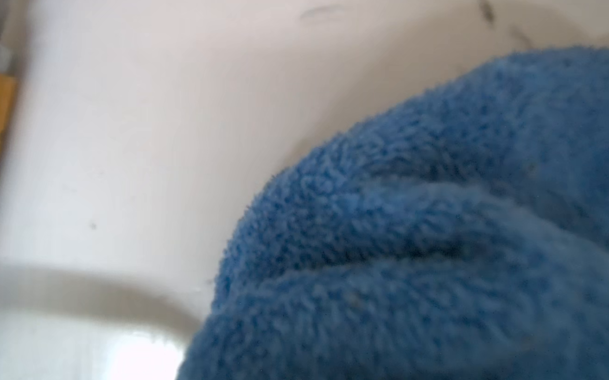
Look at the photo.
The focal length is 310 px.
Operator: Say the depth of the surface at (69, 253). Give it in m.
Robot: 0.096 m
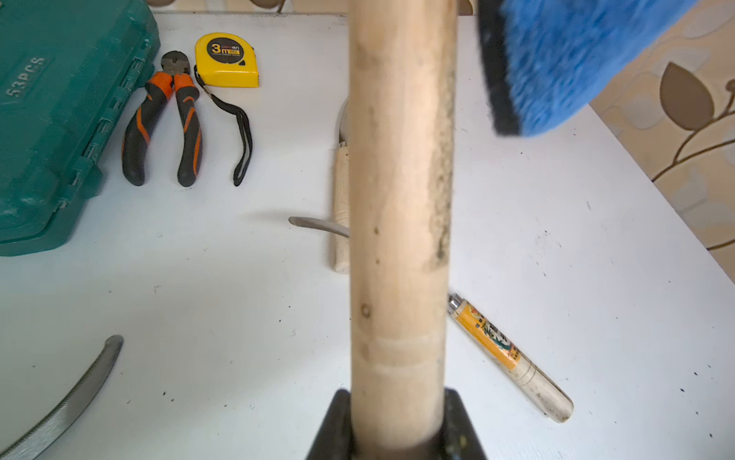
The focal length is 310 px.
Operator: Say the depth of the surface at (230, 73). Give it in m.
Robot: 0.338 m
